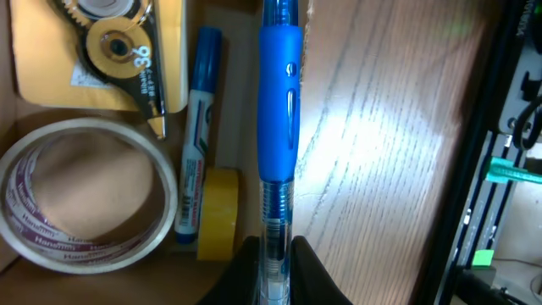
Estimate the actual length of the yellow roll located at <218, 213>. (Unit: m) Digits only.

0.055

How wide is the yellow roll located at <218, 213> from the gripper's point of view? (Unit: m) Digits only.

0.020

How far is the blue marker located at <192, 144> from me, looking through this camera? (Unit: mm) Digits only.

171

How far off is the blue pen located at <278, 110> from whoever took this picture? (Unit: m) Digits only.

0.073

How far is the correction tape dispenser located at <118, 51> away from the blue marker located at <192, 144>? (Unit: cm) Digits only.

6.3

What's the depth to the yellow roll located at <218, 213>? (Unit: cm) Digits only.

15.3

